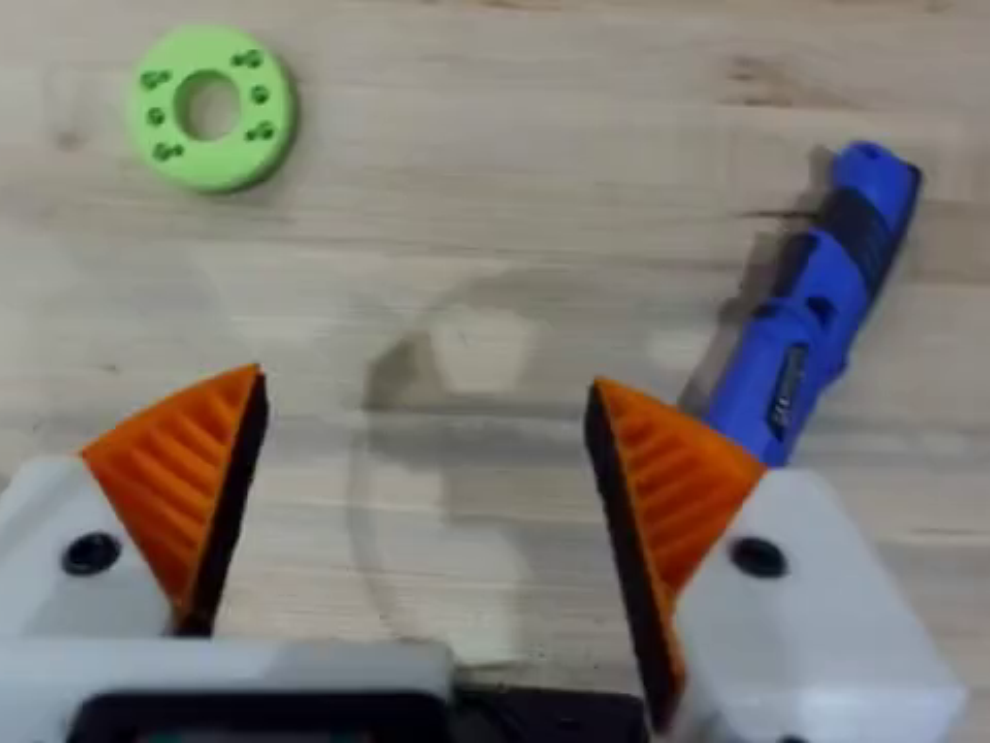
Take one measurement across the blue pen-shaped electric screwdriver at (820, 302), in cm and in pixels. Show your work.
Physical size: about 4.7 cm
Edges: (774, 277), (860, 325)
Size in pixels = sqrt((860 - 774)^2 + (325 - 277)^2) = 98 px
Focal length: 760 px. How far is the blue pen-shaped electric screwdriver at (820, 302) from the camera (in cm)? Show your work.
Depth = focal length * physical size / size in pixels = 760 * 4.7 / 98 = 36.4 cm
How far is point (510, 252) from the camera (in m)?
0.42
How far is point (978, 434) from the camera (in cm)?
41.4
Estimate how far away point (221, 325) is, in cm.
42.9
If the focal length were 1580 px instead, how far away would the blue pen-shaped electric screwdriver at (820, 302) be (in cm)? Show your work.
Depth = focal length * physical size / size in pixels = 1580 * 4.7 / 98 = 75.8 cm
